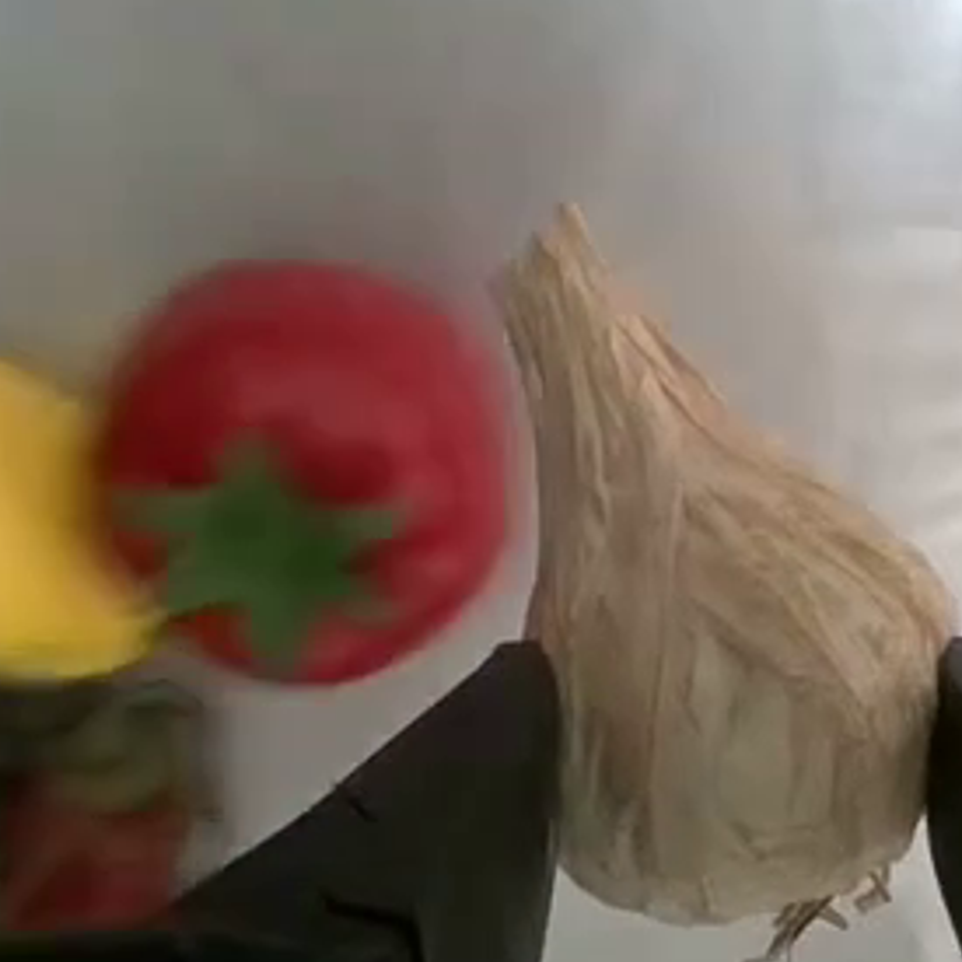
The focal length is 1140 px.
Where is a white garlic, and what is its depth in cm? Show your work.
Pixel: (715, 655)
Endpoints: (525, 630), (930, 571)
Span in pixels = √((930 - 525)² + (630 - 571)²) = 409 px
Real span ≈ 3.8 cm
Depth = focal length × real span / span in pixels = 1140 × 3.8 / 409 = 10.6 cm
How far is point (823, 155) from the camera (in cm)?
18.3
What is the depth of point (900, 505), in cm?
20.8
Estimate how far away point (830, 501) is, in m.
0.106
